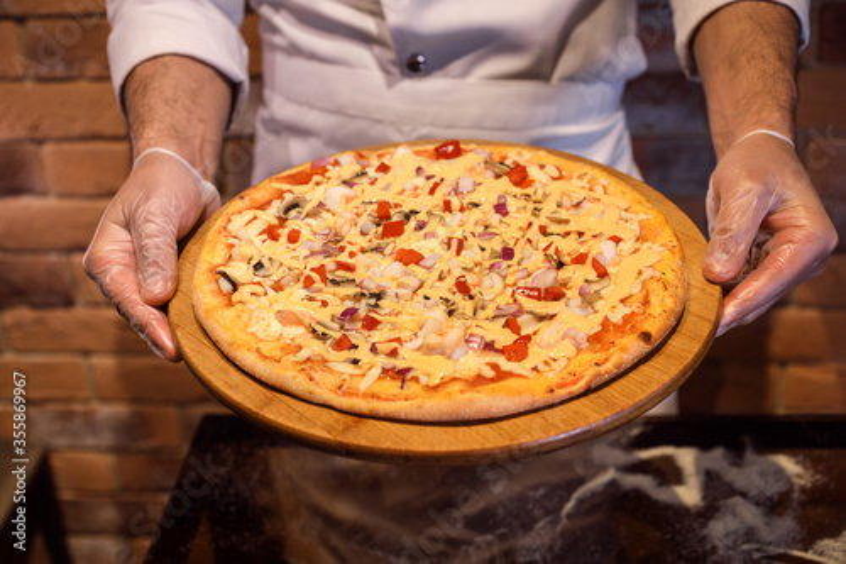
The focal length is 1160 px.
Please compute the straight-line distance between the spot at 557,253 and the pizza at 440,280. 82 mm.
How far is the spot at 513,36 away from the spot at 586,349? 286 mm.
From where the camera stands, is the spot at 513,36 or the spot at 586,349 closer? The spot at 586,349.
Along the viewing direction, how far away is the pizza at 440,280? 765 mm.
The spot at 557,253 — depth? 781 mm.
